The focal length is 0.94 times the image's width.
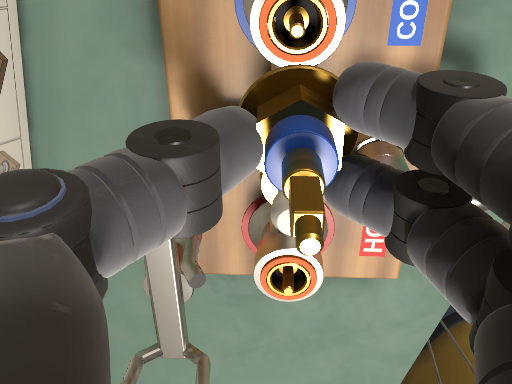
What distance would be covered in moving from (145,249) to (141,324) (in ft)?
1.41

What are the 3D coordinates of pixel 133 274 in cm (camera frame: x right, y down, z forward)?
(-12.1, 8.1, 47.4)

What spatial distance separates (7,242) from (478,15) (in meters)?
0.34

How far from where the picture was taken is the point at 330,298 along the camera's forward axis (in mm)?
478

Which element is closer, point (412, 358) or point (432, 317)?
point (432, 317)

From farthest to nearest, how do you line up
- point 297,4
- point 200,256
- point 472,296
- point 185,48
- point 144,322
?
point 144,322
point 200,256
point 185,48
point 297,4
point 472,296

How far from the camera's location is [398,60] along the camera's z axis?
12.84 inches

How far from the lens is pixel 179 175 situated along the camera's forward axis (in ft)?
0.39

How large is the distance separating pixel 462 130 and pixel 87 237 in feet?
0.28

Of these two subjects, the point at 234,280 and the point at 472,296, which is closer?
the point at 472,296

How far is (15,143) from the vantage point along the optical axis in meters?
0.39

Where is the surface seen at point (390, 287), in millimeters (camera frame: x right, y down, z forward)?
(130, 93, 467)

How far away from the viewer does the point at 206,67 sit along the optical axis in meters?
0.34

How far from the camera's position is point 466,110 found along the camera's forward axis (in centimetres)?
10.9

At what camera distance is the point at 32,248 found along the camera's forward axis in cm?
8.3

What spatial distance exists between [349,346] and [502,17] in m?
0.34

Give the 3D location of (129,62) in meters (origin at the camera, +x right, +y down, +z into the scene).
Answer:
(-0.095, -0.097, 0.362)

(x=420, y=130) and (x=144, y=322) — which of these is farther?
(x=144, y=322)

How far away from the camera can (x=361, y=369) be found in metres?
0.53

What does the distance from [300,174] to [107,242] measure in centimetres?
4.9

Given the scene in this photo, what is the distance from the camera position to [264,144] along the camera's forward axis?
0.14m

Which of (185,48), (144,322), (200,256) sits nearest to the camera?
(185,48)

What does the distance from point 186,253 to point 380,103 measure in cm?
8.8
